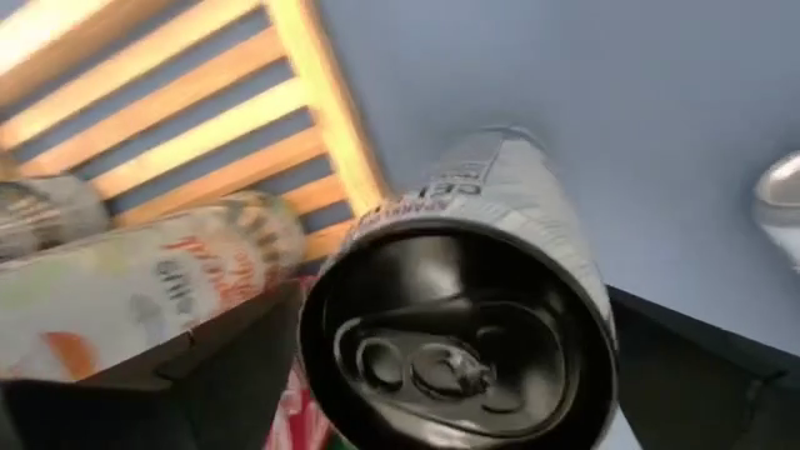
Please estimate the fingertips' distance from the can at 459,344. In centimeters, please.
My estimate: 3.7cm.
